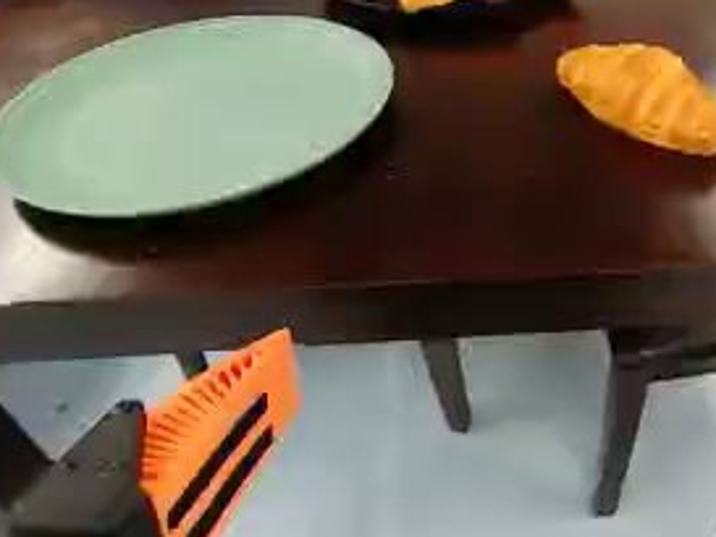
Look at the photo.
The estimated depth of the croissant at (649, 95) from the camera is 359 millimetres.
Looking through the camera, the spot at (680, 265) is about 298 millimetres away.
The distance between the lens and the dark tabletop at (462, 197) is 370 millimetres.
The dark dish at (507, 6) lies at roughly 548 millimetres from the camera.
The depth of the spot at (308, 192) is 398 millimetres.
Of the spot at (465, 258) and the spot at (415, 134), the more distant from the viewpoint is the spot at (415, 134).
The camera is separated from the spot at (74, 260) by 393 millimetres.
